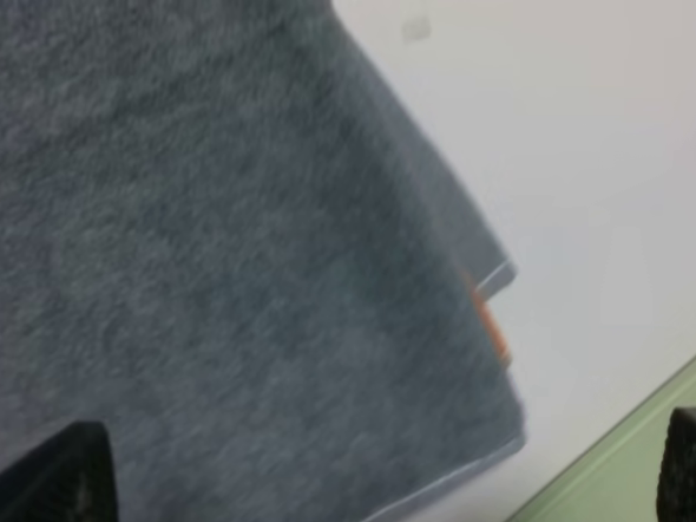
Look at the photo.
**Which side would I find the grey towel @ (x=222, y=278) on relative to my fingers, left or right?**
Left!

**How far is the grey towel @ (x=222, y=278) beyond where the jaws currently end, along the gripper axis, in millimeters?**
94 millimeters.

